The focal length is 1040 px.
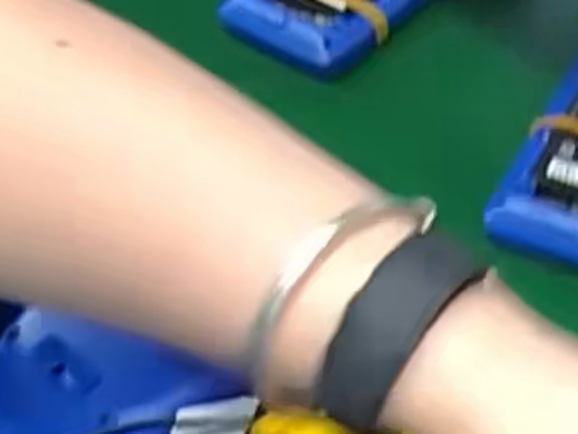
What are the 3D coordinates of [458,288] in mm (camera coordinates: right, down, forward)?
(40, 17, 247)

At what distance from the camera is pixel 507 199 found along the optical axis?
17.74 inches

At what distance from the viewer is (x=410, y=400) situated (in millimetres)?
244

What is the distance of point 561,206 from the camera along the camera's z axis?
45.3 centimetres

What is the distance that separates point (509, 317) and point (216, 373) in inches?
5.52

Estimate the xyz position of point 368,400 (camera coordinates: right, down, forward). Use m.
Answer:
(0.019, 0.044, 0.252)

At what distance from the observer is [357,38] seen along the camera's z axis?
1.775ft

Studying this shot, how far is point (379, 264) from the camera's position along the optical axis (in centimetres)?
25.1

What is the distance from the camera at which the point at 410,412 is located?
0.808 ft

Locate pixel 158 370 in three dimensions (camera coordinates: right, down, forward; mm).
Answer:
(-42, 52, 367)

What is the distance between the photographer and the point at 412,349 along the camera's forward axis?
24.1 cm

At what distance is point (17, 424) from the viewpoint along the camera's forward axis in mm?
380

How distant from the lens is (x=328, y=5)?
21.88 inches

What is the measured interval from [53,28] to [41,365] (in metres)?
0.140

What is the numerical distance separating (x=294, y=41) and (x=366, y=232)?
293mm
